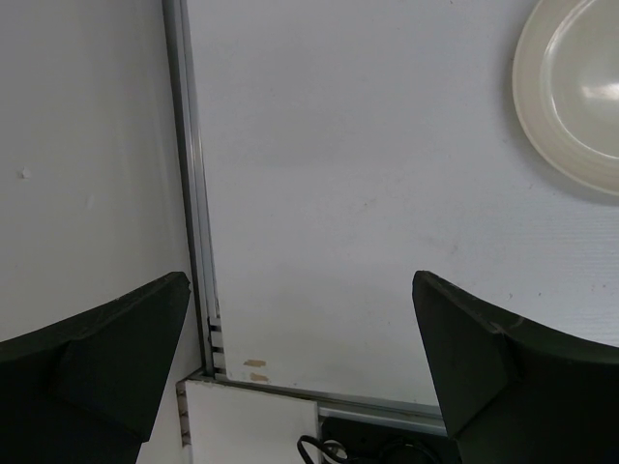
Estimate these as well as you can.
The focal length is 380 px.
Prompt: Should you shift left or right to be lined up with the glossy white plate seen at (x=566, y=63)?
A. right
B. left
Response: A

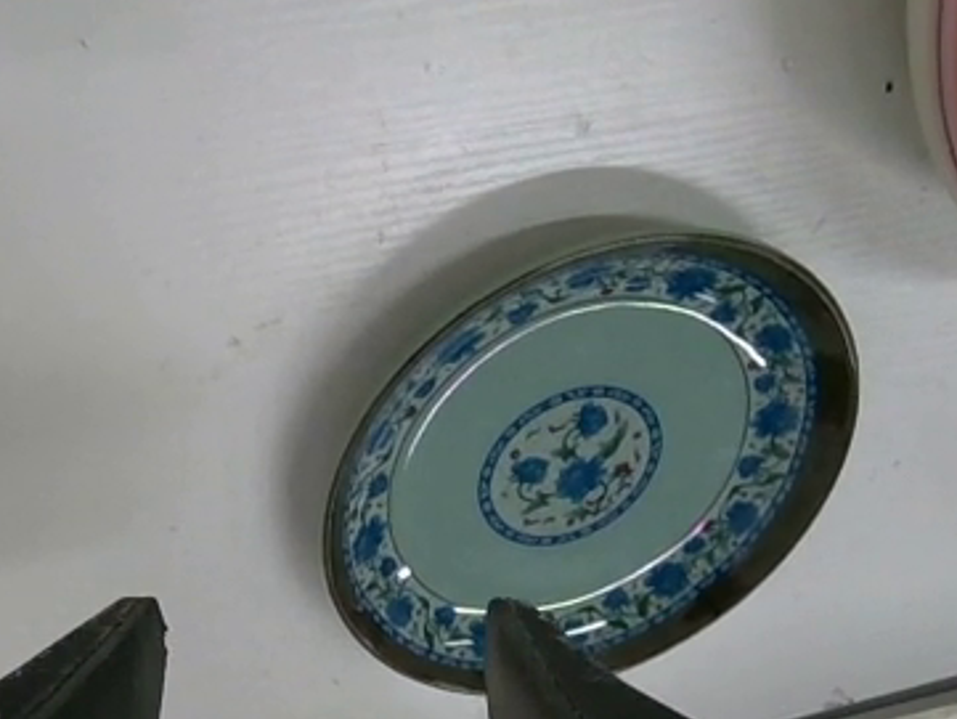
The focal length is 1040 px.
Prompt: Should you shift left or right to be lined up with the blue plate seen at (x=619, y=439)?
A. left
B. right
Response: B

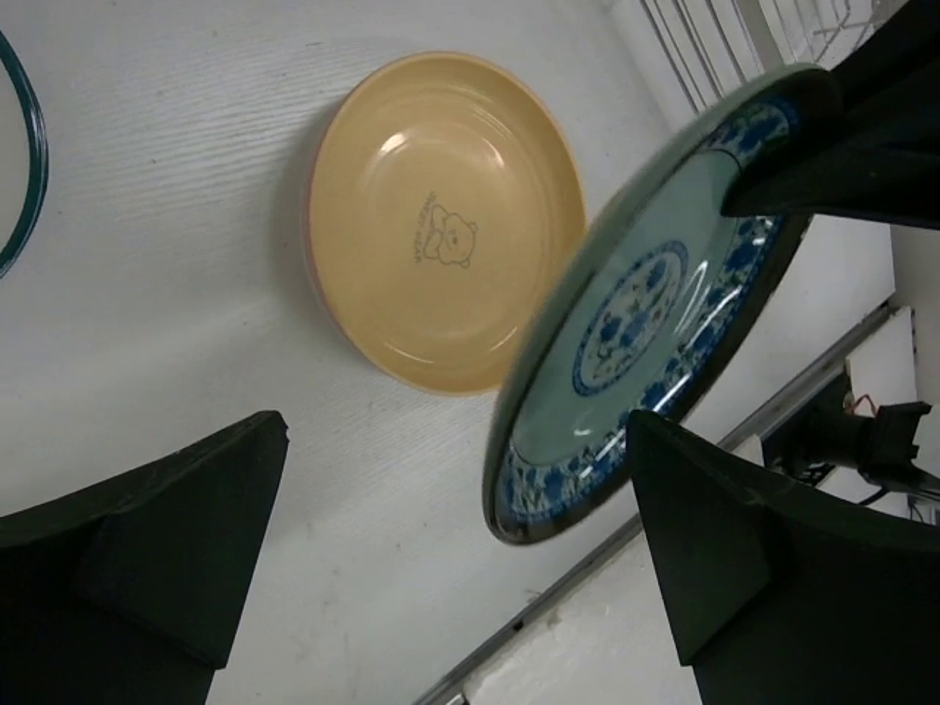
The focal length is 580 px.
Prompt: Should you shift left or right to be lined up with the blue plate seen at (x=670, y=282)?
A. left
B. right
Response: B

